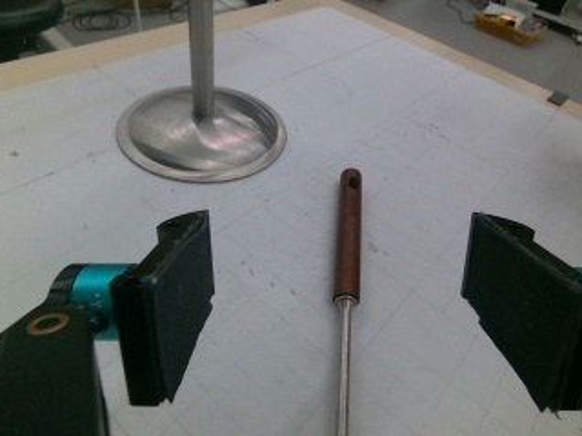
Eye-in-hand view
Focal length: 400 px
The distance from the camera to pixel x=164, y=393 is 7.4 centimetres.
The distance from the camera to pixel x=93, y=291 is 7.7 centimetres.
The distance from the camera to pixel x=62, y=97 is 37.1 centimetres.
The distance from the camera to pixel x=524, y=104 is 49.4 centimetres.
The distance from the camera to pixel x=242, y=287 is 25.3 centimetres.
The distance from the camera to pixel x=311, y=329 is 23.9 centimetres.
